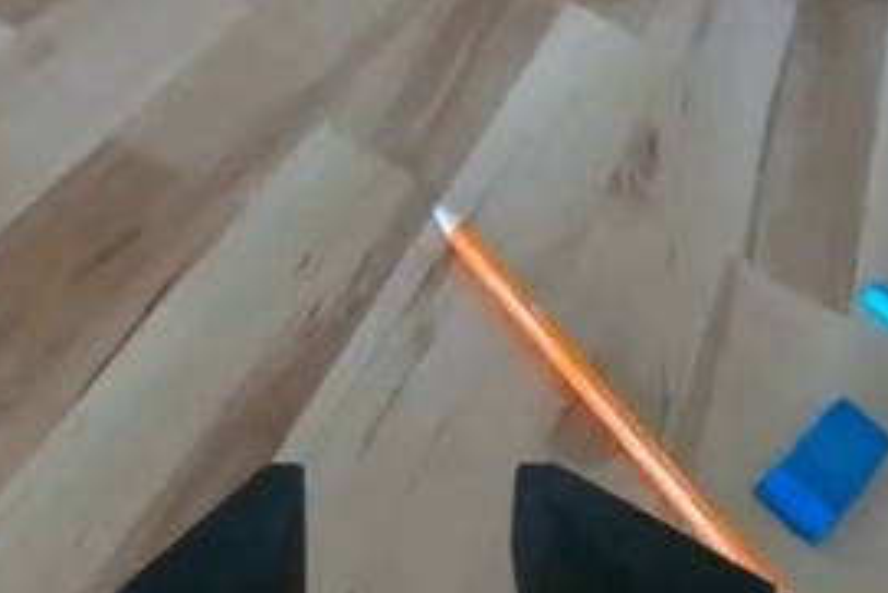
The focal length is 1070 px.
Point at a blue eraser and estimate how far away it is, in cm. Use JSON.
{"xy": [817, 483], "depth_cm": 28.3}
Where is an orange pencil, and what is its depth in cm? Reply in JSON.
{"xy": [634, 437], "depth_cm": 27.9}
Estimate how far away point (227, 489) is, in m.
0.24
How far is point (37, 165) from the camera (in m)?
0.29
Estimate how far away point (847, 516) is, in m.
0.29
